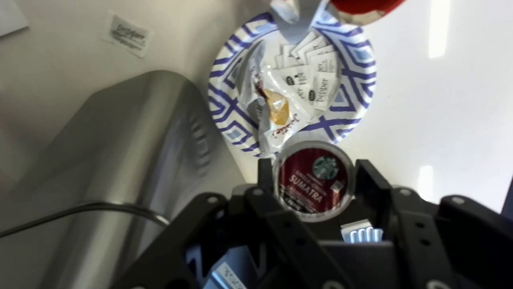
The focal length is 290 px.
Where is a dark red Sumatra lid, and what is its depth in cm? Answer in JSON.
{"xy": [314, 180], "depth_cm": 15.7}
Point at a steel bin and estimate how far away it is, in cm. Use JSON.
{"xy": [108, 160], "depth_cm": 17.9}
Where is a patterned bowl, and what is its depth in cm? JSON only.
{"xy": [361, 84], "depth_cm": 26.5}
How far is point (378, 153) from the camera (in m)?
0.357
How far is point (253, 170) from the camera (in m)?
0.356
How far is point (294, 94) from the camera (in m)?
0.287
